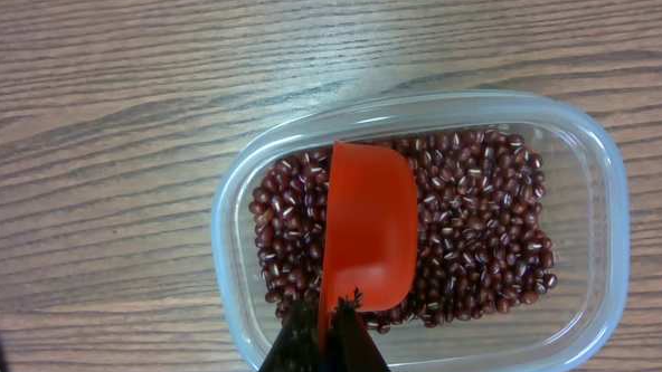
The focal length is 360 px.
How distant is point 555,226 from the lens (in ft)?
0.683

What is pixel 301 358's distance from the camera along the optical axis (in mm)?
63

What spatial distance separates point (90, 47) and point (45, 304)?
16.0cm

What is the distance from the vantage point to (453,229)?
0.176 meters

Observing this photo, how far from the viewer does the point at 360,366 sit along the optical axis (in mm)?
60

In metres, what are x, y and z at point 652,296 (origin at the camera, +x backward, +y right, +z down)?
(-0.213, 0.192, 0.066)

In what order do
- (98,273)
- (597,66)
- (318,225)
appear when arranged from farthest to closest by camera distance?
(98,273) > (597,66) > (318,225)

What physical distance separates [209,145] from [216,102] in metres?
0.025

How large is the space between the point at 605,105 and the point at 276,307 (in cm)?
20.5

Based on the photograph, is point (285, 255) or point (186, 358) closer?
point (285, 255)

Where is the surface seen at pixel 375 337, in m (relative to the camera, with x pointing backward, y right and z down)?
(-0.223, 0.027, 0.094)

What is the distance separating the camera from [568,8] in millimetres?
190

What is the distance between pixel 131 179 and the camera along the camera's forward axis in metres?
0.213

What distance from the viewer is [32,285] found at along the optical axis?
0.225 metres

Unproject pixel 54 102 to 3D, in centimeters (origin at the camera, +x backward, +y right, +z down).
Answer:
(-20.7, -15.8, -4.8)

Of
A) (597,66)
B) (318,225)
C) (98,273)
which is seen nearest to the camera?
(318,225)

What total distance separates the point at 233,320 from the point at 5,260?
180mm

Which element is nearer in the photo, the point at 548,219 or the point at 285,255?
the point at 285,255

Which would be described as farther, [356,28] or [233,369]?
[233,369]

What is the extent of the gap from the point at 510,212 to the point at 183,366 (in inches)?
8.49

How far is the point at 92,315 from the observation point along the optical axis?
0.745 ft

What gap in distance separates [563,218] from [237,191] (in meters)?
0.183

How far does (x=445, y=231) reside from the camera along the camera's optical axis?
176 mm
